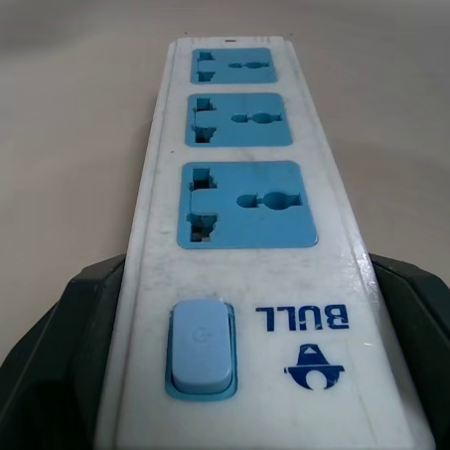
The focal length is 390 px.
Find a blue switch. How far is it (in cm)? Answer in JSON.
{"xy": [201, 350], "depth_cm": 6.9}
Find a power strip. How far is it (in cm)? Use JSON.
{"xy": [249, 292], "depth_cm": 8.0}
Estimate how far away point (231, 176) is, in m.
0.10
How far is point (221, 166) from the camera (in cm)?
10.8
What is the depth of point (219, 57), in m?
0.16
